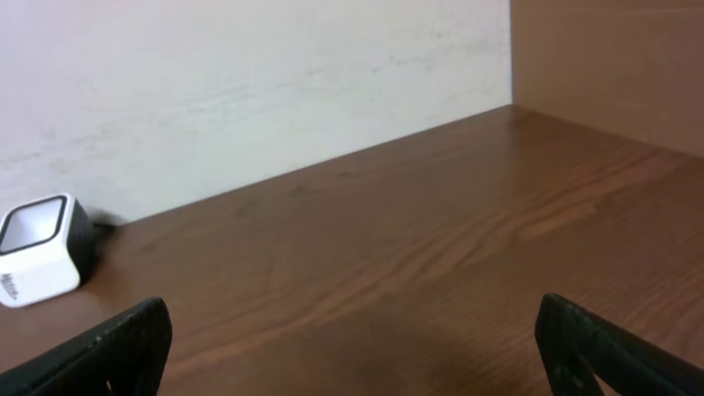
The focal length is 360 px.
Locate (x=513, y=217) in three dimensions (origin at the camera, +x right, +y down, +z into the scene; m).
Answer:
(0.175, 0.021, 0.393)

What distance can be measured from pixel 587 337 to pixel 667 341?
24.3 centimetres

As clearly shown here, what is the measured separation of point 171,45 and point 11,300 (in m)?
0.363

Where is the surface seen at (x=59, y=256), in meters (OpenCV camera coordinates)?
(-0.335, 0.067, 0.409)

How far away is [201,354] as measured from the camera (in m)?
0.313

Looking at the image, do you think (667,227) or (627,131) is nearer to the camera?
(667,227)

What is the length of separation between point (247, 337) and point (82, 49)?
0.424m

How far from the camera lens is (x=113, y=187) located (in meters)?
0.537

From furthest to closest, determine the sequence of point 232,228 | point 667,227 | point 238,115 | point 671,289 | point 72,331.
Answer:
point 238,115, point 232,228, point 72,331, point 667,227, point 671,289

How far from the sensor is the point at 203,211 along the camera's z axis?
544mm

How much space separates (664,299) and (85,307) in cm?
55.3

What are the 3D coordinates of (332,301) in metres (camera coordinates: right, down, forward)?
(-0.018, 0.097, 0.338)

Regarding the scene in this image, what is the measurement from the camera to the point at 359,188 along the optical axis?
516 millimetres

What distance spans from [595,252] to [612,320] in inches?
3.09

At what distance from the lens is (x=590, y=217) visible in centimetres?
36.9

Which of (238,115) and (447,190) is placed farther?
(238,115)

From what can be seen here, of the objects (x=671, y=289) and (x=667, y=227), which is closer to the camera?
(x=671, y=289)

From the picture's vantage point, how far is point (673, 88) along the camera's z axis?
1.416ft

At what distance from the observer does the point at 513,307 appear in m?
0.294

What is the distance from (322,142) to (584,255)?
408 mm

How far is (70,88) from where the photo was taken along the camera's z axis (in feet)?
1.540

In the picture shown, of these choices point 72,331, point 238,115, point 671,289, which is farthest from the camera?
point 238,115

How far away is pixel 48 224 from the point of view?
44.1cm
